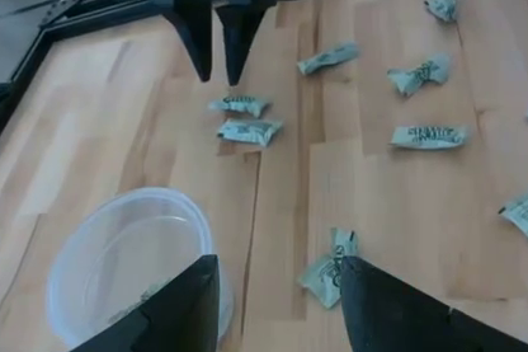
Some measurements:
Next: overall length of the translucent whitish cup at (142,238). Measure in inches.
4.1 in
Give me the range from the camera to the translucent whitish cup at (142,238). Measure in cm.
28.2 cm
